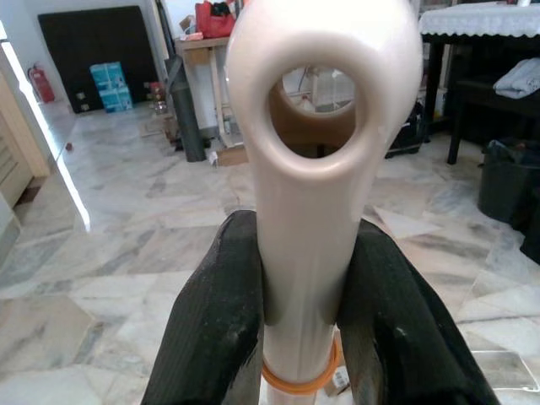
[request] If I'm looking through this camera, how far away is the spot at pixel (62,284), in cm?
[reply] Approximately 128.3 cm.
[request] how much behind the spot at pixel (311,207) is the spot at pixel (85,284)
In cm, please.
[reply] By about 121.1 cm.
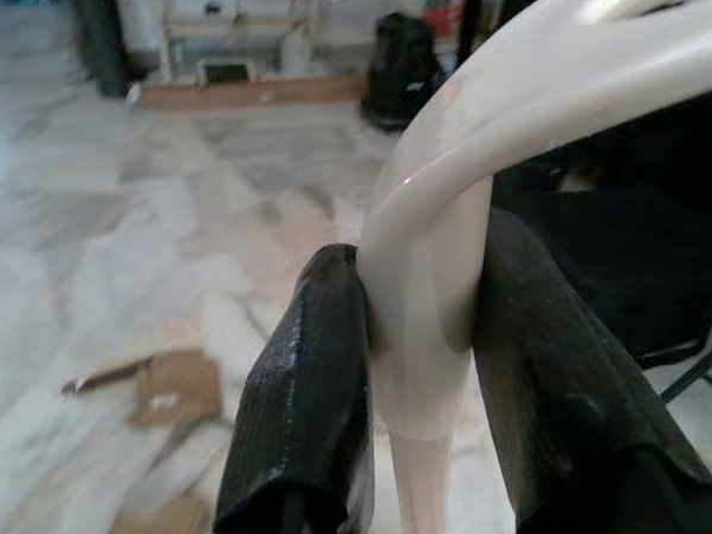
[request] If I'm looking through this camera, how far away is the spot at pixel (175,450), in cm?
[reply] Approximately 85.6 cm.
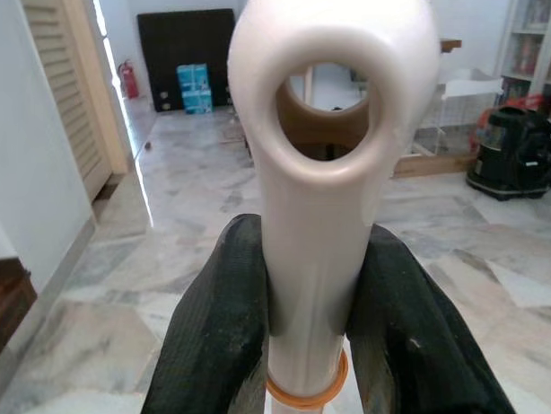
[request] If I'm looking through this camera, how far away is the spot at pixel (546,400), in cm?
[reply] Approximately 89.3 cm.
